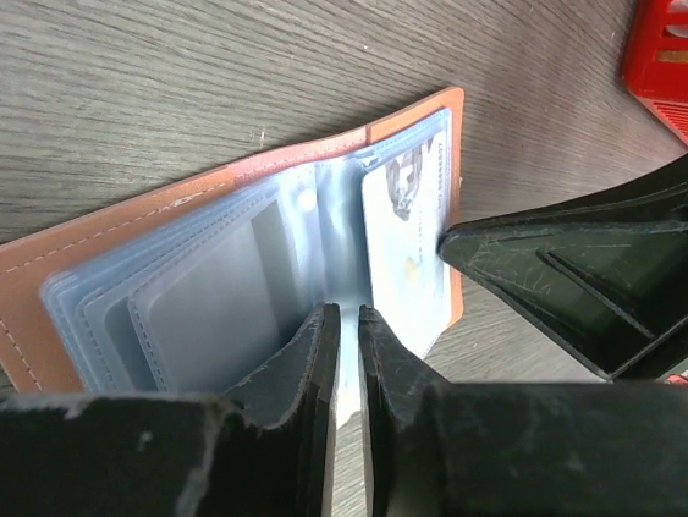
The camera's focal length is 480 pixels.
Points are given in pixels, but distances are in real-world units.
Q: Judging from the image, how far is the point at (614, 320) from the point at (451, 190)?
A: 7.8 cm
Q: Judging from the image, how far is the point at (445, 259) from the point at (114, 18)?
A: 13.3 cm
Q: Judging from the image, how far is the point at (258, 152) from the point at (126, 330)?
A: 5.3 cm
Q: How much larger is the depth of the point at (445, 259) than that of the point at (258, 152)?
A: 6.1 cm
Q: the point at (126, 330) or the point at (451, 190) nearer to camera
A: The point at (126, 330)
Q: Checking: how far is the point at (114, 18) from my camera right now?
A: 9.3 cm
Q: In this picture, how far from the camera is the point at (614, 320)?
A: 17.5 cm
Q: How much distance separates the camera from the point at (389, 364)?
A: 9.4 cm
